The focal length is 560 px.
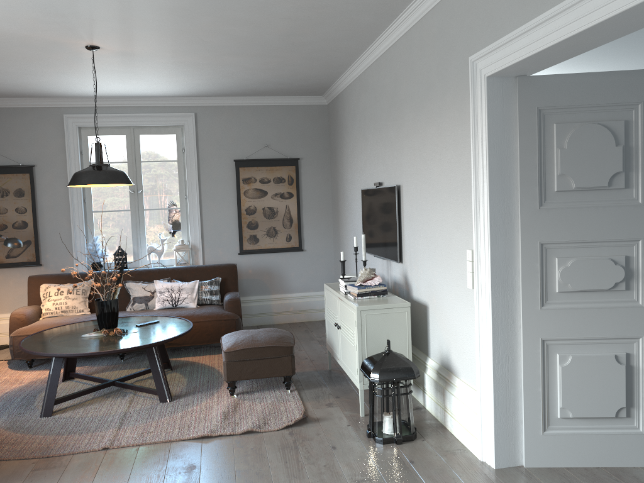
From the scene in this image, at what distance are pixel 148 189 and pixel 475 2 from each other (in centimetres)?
463

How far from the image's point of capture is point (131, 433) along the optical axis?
363 centimetres

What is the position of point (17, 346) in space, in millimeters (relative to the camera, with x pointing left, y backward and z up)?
(2786, -5100, -991)

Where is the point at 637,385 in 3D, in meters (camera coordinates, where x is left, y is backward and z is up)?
(-1.65, -2.92, -0.77)

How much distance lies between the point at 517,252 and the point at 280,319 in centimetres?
428

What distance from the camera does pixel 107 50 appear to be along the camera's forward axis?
4.45 metres

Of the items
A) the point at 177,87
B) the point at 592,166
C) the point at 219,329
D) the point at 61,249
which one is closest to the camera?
the point at 592,166

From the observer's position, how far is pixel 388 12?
3.81 metres

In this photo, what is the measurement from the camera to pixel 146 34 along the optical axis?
408 centimetres

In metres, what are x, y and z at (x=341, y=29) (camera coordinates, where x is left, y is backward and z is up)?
(-0.15, -4.15, 1.55)

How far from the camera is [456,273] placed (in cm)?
337

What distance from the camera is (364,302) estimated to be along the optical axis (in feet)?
12.7

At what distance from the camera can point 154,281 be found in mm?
5749

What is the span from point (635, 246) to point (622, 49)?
3.03 meters

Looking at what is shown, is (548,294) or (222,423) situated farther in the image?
(222,423)

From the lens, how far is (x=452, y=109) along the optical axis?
3305 mm

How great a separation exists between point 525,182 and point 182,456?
249 centimetres

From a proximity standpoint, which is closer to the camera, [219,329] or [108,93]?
[219,329]

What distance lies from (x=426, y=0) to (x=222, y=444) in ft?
9.98

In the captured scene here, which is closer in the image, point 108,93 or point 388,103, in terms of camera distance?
point 388,103

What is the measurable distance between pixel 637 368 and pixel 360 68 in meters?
3.44

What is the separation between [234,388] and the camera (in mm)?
4202

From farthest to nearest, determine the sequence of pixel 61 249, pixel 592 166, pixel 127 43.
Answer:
pixel 61 249 > pixel 127 43 > pixel 592 166
